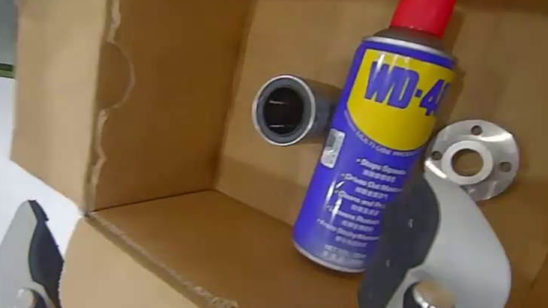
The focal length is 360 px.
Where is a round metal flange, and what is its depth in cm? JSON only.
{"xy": [473, 158], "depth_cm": 24.0}
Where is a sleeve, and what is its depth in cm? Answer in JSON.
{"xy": [286, 111], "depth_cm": 27.4}
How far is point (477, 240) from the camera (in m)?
0.076
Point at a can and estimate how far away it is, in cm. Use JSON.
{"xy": [386, 139], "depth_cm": 22.7}
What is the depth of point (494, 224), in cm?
24.0
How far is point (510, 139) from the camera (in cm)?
22.5
